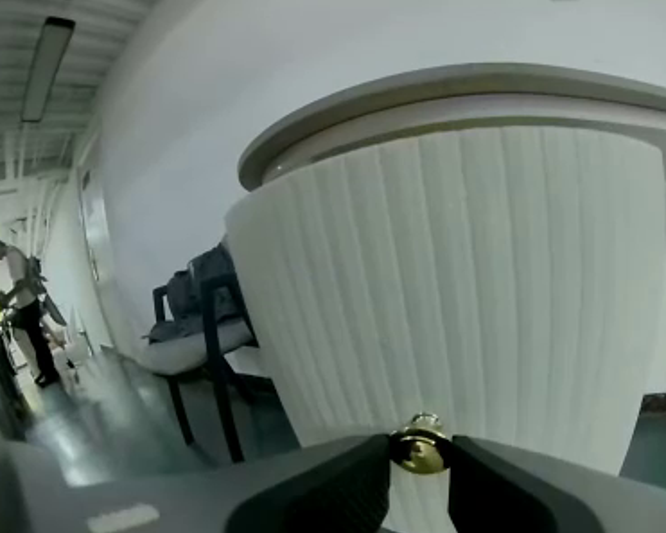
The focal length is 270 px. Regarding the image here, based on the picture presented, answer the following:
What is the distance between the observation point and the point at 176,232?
1.334m

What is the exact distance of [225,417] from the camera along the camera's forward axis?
2.330ft

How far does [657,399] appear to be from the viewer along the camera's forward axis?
14.41 inches

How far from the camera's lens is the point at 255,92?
917 mm

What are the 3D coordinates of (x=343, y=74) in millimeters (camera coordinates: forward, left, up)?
(732, -1, 555)

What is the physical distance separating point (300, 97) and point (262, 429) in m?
1.188

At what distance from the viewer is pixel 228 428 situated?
71.1 cm

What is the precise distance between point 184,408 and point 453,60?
58.36 inches

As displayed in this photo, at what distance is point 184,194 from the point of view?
1241 mm

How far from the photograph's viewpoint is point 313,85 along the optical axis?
2.595 ft

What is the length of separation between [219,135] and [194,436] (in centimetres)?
120.1

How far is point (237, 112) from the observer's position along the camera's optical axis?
97.7 cm

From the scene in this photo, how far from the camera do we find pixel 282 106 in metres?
0.864

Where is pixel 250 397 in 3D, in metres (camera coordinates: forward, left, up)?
(1.197, 0.407, -0.585)

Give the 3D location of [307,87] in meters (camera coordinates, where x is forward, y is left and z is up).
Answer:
(0.802, 0.103, 0.550)

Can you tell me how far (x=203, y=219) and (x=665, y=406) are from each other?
1.876m
